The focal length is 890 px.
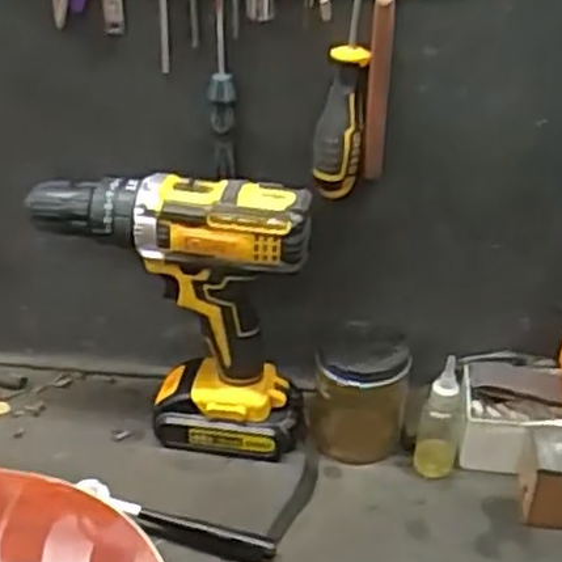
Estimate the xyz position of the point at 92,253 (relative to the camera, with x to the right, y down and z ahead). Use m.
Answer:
(-0.148, -0.020, 0.701)

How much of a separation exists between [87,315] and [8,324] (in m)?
0.075

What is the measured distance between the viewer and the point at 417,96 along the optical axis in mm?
608

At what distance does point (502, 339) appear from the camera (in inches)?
27.92

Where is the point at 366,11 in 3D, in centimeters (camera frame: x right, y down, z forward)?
(5.3, -16.6, 59.1)

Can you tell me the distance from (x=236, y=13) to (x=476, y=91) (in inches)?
6.39

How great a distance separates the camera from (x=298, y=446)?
0.688 metres

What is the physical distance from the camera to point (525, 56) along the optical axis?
59.0 centimetres

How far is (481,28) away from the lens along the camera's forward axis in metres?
0.578

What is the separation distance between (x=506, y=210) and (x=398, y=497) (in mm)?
220

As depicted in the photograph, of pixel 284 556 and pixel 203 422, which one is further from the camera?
pixel 203 422

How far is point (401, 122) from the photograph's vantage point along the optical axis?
61.9 cm

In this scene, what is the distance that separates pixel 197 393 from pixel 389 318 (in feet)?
0.542

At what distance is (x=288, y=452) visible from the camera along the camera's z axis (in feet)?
2.252

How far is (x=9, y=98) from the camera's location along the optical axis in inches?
25.47

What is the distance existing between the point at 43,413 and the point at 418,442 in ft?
1.004

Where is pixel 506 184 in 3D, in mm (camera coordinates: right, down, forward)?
(156, -65, 639)

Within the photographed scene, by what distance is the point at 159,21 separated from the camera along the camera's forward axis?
61.2 centimetres

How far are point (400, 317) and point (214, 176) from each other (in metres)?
0.190
